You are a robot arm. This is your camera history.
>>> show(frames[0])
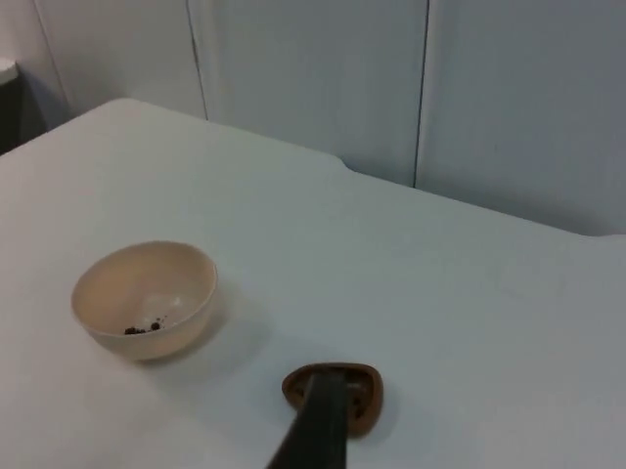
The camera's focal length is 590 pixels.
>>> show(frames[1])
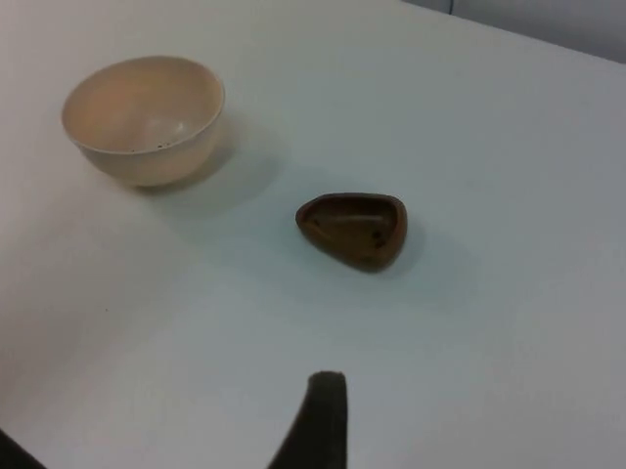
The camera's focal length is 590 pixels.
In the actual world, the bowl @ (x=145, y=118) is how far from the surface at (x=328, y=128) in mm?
183 millimetres
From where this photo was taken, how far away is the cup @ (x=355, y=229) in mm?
506 millimetres
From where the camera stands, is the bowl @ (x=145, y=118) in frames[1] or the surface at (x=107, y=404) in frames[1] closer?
the surface at (x=107, y=404) in frames[1]
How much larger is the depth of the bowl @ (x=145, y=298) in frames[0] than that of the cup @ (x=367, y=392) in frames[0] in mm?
125 millimetres
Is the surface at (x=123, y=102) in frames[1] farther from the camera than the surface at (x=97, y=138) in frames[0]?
no
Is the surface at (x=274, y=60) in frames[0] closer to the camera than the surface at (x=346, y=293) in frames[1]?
no
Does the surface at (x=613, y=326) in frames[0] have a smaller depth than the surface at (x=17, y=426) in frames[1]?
no
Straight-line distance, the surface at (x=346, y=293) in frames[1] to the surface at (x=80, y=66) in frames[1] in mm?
453 millimetres
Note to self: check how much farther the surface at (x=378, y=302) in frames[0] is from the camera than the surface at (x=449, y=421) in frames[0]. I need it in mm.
128 millimetres
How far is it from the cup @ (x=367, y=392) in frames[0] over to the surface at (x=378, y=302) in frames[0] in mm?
150 millimetres
